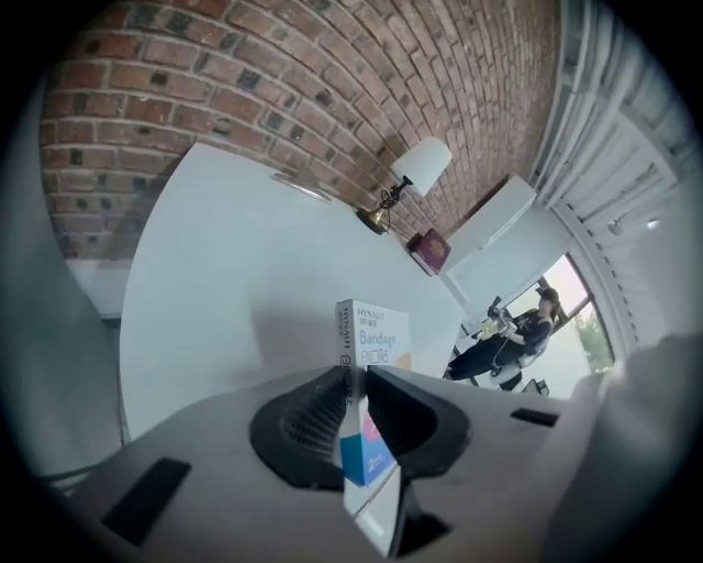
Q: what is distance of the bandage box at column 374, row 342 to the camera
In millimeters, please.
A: 118 millimeters
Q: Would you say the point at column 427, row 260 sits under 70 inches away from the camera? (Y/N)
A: Y
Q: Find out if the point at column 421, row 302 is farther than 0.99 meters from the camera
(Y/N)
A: N
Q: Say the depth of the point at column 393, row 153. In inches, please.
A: 19.7 inches
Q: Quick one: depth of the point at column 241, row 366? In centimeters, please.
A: 9.8 centimeters
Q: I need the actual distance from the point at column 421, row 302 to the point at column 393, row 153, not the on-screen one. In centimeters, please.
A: 53.5 centimeters
